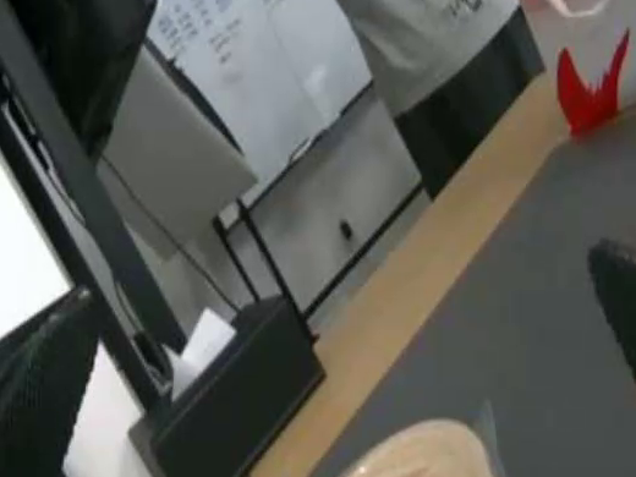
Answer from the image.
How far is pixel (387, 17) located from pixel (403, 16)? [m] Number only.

0.04

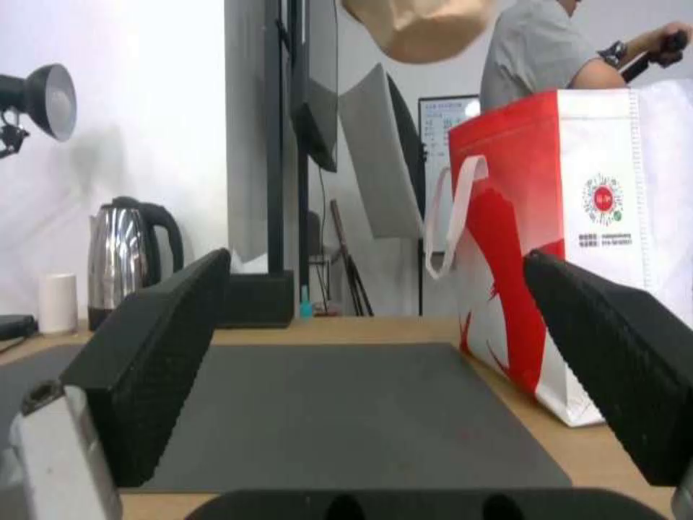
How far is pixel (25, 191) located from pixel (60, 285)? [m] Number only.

0.34

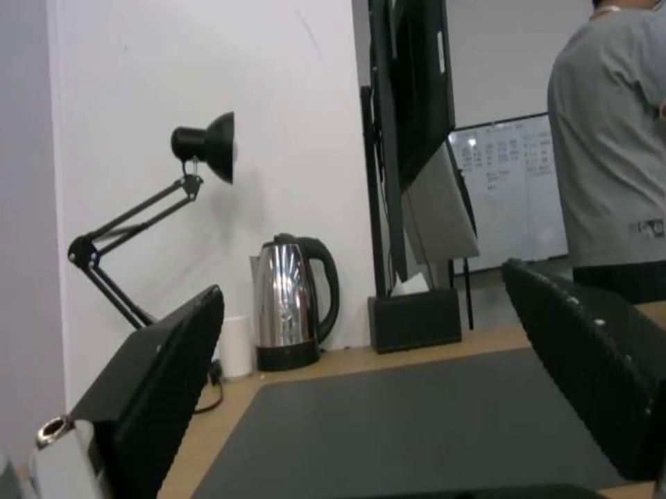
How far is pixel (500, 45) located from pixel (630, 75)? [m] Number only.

2.10

